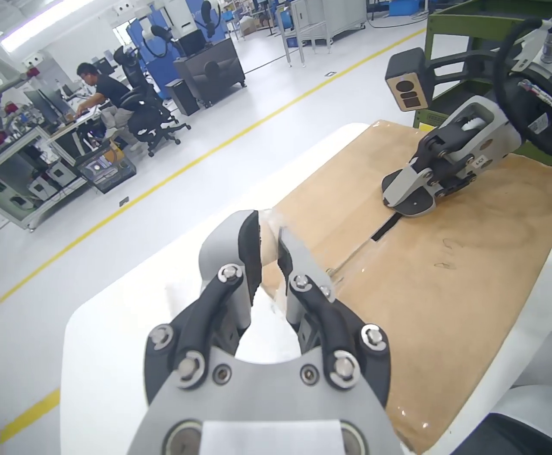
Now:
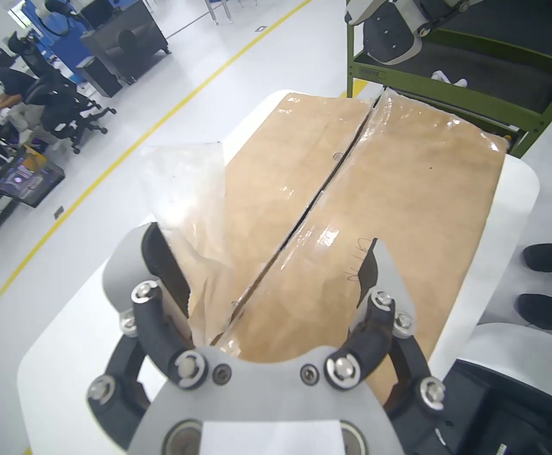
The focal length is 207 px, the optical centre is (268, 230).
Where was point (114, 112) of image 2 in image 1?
[189, 128]
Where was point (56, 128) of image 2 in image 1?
[138, 132]
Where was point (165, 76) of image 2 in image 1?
[237, 105]
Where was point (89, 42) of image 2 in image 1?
[181, 67]
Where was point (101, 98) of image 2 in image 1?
[179, 115]
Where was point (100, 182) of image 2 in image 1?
[164, 183]
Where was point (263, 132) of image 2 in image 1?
[355, 148]
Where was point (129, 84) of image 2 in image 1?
[206, 107]
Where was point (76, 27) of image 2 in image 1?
[171, 52]
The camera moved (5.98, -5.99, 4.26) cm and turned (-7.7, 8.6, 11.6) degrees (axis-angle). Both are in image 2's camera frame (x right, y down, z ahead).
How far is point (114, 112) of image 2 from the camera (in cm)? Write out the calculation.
Same point in image 1: (189, 128)
Lens distortion: too large to triangulate
Depth by eye: about 243.8 cm
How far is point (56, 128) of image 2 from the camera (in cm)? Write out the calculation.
Same point in image 1: (138, 132)
Lens distortion: too large to triangulate
Depth by eye: about 222.6 cm
